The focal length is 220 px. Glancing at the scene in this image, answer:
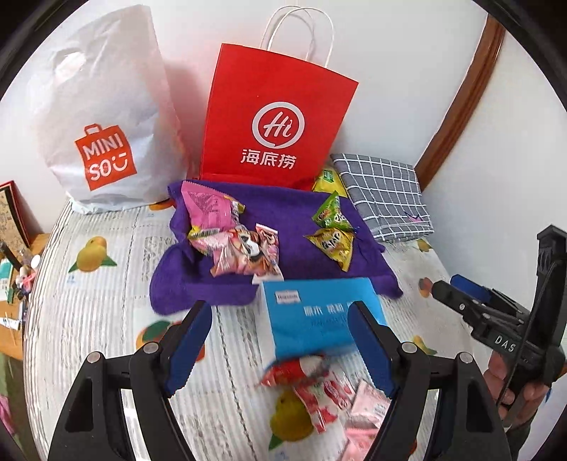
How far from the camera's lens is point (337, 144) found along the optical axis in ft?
1.608

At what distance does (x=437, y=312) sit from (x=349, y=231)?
0.268m

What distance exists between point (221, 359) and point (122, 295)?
5.82 inches

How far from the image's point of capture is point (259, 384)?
0.681 feet

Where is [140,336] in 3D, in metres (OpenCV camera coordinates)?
(-0.159, 0.102, 0.196)

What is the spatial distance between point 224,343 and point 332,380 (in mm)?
136

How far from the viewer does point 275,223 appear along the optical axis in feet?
1.249

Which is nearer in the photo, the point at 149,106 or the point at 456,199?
the point at 149,106

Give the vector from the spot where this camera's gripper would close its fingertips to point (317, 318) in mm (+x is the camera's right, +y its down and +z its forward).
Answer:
(40, 40, 88)

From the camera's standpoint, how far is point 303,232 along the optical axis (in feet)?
1.259

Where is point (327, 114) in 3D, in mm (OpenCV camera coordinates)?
(80, -219, 307)

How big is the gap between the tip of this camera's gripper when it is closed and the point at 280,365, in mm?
100

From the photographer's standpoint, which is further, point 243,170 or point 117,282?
point 243,170

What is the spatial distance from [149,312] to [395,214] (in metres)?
0.545

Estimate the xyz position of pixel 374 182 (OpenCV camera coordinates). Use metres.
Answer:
(0.242, -0.162, 0.500)

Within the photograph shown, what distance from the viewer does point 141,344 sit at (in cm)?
19.2

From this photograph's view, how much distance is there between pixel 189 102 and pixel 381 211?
1.538ft

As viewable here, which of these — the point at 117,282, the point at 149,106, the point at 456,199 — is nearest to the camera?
the point at 149,106

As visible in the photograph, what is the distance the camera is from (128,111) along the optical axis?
0.179 m

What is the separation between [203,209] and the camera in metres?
0.288

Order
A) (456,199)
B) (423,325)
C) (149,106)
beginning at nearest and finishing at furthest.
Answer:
(149,106) → (423,325) → (456,199)

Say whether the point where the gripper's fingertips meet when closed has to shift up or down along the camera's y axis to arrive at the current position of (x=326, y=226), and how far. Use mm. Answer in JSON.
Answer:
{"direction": "up", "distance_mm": 69}

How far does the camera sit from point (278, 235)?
36.2 cm

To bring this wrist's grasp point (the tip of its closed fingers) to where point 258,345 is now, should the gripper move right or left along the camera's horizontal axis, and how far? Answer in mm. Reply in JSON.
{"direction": "left", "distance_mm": 24}

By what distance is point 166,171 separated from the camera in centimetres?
29.4

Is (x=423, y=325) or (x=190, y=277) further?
(x=423, y=325)

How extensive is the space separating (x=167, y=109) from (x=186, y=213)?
0.162 meters
